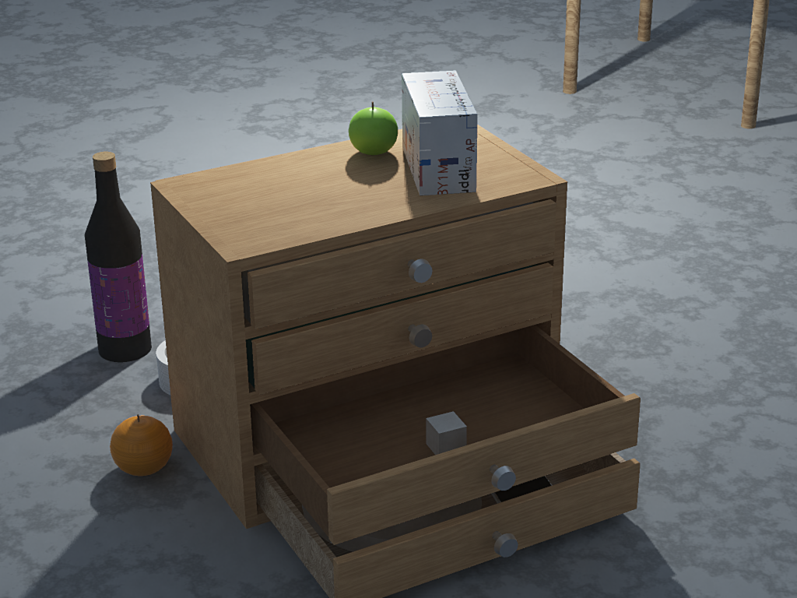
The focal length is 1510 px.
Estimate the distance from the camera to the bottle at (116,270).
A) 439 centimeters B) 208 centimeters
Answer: B
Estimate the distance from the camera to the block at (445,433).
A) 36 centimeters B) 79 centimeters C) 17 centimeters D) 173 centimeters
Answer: D
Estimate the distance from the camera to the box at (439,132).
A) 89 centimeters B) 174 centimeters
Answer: B
